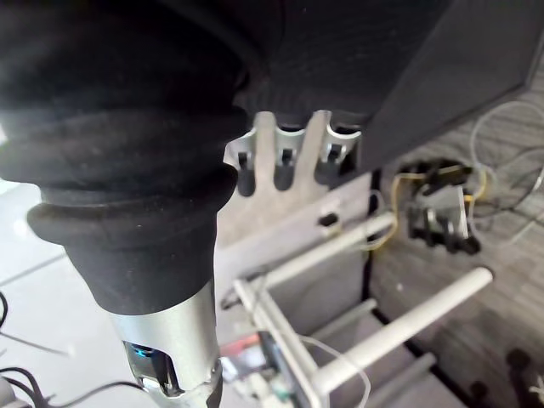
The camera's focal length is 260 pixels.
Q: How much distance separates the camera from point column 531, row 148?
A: 0.590 meters.
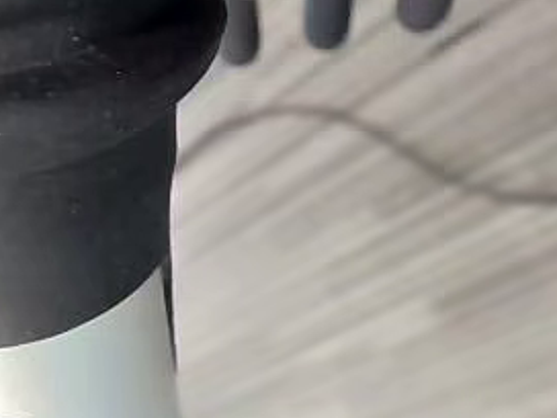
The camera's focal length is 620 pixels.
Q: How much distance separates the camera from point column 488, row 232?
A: 0.580 meters.
